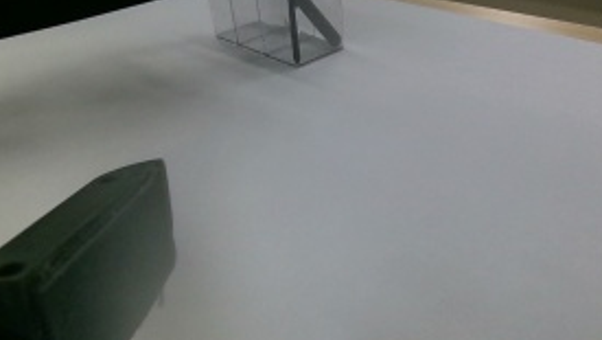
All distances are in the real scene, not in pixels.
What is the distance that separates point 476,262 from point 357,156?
0.327 feet

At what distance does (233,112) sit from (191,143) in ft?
0.138

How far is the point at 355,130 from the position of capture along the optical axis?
0.993ft

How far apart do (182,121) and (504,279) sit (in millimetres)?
234

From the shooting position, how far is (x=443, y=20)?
0.450 meters

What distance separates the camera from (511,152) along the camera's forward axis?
26.1 centimetres

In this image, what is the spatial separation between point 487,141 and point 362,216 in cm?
9.8

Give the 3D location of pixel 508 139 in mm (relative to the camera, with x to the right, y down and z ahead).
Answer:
(125, -18, 272)

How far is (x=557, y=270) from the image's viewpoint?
190 mm

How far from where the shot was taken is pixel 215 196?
26.4cm

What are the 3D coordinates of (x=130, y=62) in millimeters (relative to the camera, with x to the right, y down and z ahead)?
(-150, -96, 440)

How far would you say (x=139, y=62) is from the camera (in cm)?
43.8

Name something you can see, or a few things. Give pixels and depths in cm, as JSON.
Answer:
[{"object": "pen", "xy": [292, 18], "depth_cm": 37.2}]

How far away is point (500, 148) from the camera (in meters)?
0.267

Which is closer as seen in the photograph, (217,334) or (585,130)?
(217,334)

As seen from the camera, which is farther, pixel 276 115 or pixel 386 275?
pixel 276 115

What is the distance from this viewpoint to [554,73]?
1.102 feet

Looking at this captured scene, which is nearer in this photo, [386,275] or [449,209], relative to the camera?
[386,275]
